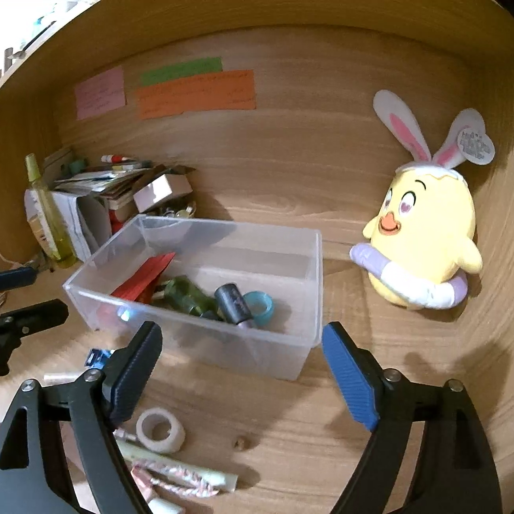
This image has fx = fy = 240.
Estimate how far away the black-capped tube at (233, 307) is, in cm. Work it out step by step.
Physical span ≈ 2.6 cm
Edge pixels: (222, 313), (244, 302)
Apparent span = √((244 - 222)² + (313 - 302)²) = 25 px
Distance from the camera = focal length × physical span / apparent span = 240 × 2.6 / 25 = 25.0 cm
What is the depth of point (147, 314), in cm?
19.6
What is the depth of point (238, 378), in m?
0.216
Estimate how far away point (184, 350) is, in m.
0.225
